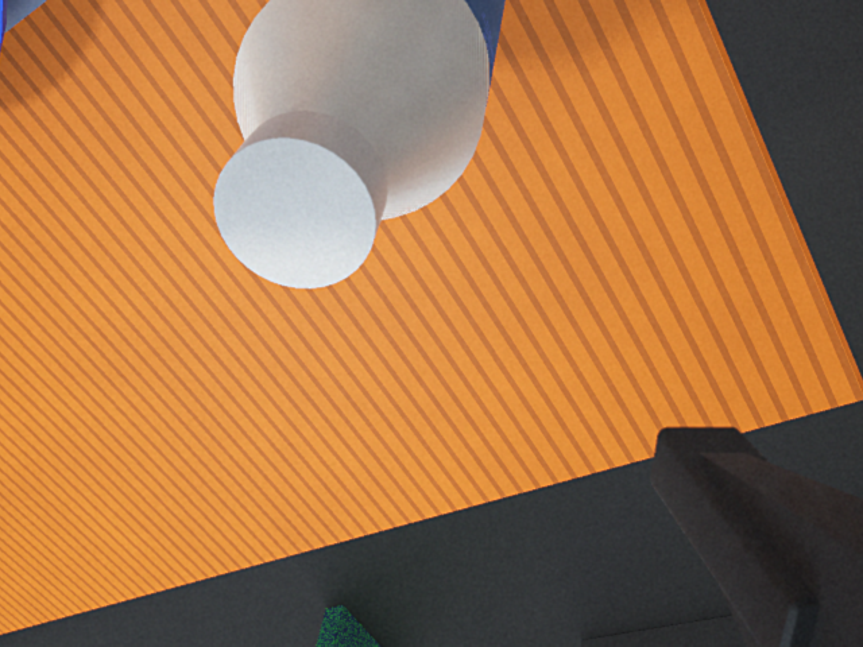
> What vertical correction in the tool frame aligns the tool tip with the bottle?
Up 0.039 m
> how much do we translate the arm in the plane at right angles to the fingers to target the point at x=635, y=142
Right 0.125 m / up 0.010 m
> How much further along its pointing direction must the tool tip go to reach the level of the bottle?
About 0.067 m
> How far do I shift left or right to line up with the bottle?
Right 0.013 m
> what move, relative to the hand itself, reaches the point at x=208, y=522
Left 0.076 m / down 0.248 m / forward 0.336 m
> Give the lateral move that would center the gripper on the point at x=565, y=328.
Right 0.114 m
